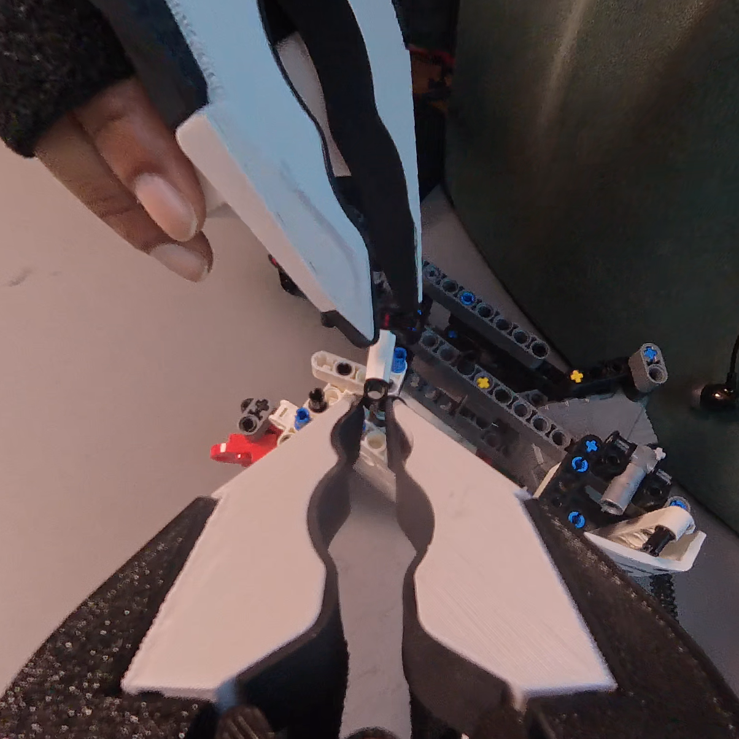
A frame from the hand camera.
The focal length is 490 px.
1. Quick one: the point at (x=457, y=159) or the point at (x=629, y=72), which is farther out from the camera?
The point at (x=457, y=159).
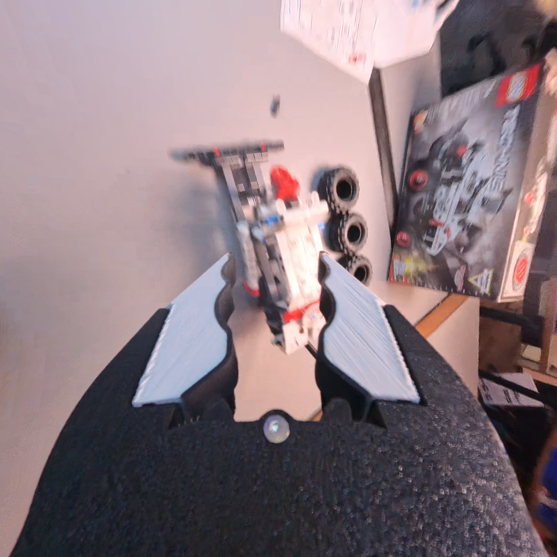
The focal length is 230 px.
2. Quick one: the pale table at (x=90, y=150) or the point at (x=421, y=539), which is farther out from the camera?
The pale table at (x=90, y=150).
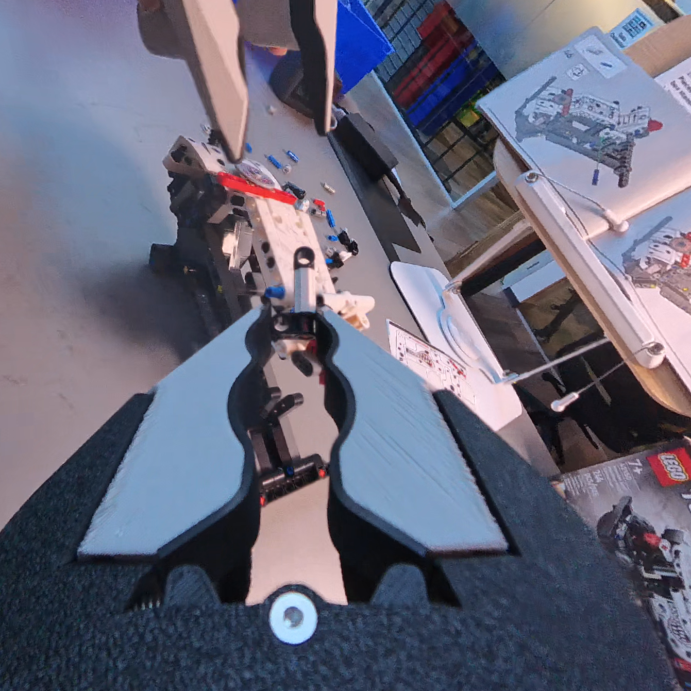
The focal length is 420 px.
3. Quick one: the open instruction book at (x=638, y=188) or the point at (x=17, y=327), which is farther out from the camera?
The open instruction book at (x=638, y=188).
